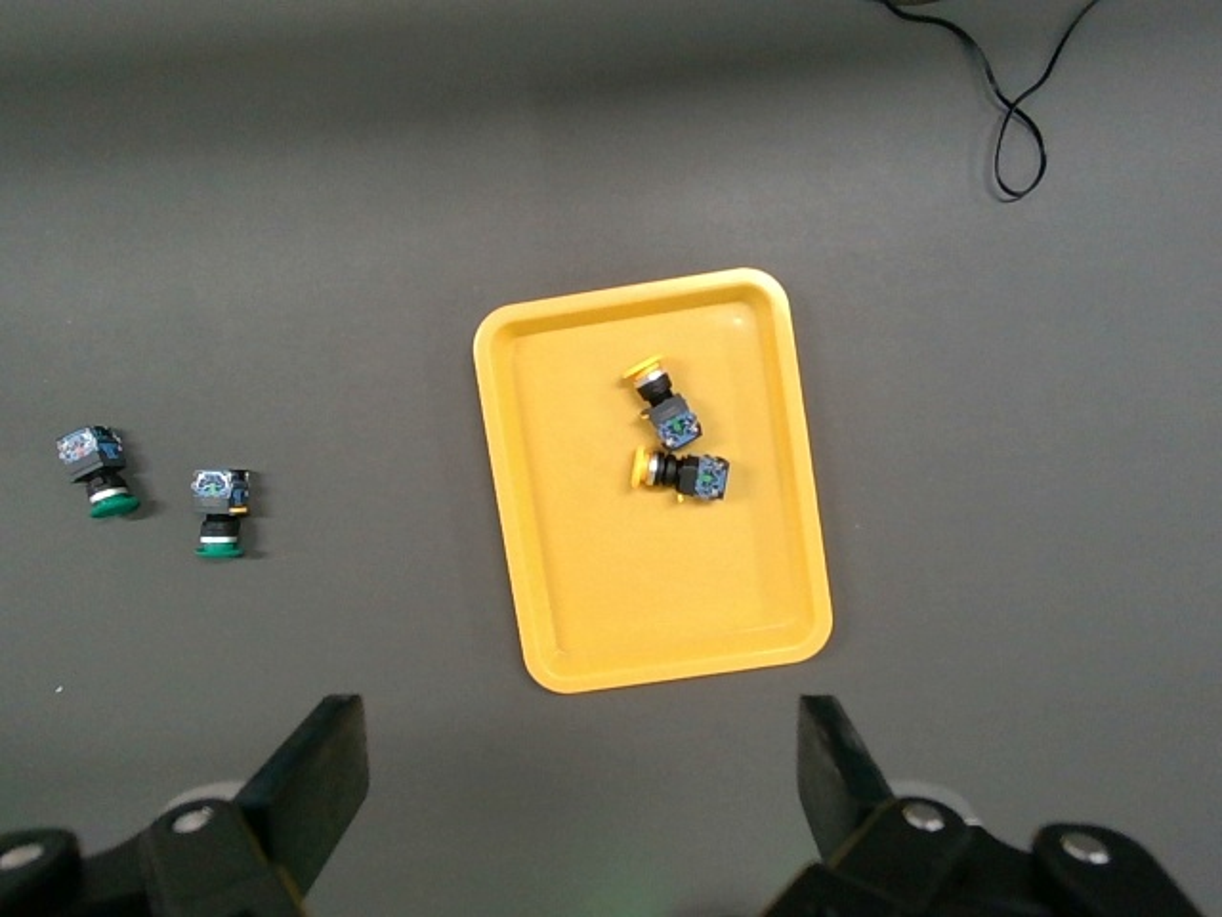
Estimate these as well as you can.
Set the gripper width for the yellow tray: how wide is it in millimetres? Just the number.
266
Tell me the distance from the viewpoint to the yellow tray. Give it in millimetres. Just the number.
657
